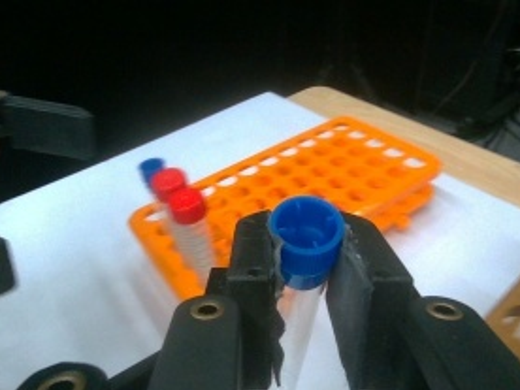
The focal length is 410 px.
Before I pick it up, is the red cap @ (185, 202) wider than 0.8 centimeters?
yes

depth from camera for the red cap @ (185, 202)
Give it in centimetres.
I'd say 21.7 centimeters.

